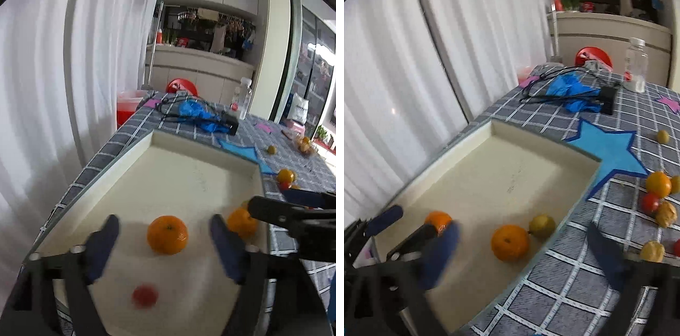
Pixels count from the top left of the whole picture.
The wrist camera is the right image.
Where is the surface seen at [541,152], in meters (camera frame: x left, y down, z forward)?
(-0.043, -0.023, 0.242)

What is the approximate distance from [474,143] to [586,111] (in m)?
0.23

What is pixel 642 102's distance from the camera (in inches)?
11.56

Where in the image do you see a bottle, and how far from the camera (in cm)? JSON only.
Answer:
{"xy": [635, 69], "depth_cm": 29.2}

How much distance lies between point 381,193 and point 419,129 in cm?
29.2

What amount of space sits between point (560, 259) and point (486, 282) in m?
0.08

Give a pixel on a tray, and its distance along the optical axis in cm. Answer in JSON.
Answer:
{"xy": [455, 156], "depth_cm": 27.2}

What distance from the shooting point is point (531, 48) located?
1.13 metres

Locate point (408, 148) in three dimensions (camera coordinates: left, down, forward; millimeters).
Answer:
(398, -77, 549)

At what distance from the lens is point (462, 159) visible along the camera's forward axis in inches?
10.91

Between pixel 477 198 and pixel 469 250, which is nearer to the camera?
pixel 469 250

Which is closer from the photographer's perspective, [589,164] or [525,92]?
[589,164]

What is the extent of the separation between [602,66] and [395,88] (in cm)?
121.3

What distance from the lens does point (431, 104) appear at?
22.20 inches

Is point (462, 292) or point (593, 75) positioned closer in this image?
point (462, 292)

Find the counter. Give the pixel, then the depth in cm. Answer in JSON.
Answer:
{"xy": [574, 296], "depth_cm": 11.4}

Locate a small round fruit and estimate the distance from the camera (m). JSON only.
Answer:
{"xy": [542, 225], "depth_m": 0.149}

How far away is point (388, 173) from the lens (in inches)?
19.80

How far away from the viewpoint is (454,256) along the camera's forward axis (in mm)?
166

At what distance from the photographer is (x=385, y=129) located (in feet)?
1.47

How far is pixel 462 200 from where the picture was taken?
219mm
